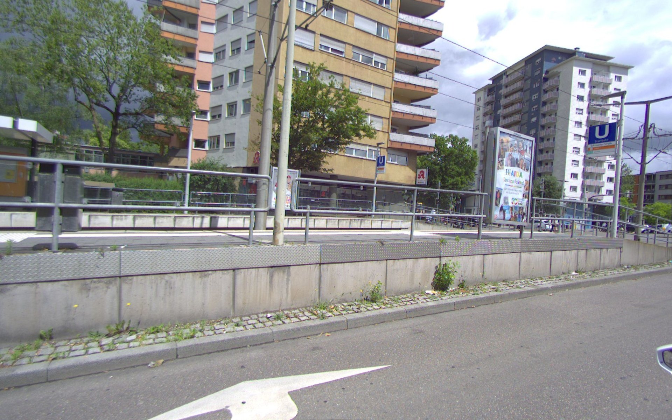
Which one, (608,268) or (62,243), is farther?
(608,268)

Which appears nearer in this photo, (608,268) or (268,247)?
(268,247)

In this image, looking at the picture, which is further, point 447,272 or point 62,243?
point 447,272

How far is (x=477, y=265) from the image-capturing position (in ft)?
21.9

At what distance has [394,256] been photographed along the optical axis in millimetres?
5582

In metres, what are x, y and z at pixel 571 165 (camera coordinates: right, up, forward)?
(51.94, 10.19, 76.77)

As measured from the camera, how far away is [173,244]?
426 cm

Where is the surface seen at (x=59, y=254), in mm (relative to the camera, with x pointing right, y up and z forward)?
(-2747, -397, 3390)

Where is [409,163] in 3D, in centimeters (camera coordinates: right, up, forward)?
(710, 470, 3455)

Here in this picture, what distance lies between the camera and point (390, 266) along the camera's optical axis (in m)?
5.55

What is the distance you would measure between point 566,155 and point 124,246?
90561 mm

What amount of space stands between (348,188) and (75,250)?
32.9 meters

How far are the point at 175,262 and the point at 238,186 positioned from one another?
91.4 ft

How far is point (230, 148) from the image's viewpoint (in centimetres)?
3118

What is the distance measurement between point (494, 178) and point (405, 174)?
27.7m

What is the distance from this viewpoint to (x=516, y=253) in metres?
7.32

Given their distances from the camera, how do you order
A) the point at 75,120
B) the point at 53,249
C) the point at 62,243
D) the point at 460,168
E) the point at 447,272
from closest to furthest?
the point at 53,249 → the point at 62,243 → the point at 447,272 → the point at 75,120 → the point at 460,168

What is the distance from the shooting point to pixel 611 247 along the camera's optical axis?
31.8 feet

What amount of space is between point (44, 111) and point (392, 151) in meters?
29.3

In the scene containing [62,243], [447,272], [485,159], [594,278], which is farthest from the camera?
[594,278]

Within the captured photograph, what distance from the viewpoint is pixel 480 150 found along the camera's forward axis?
23.1 ft

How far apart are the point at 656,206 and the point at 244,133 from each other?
3284 inches

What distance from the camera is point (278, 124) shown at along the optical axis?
460cm
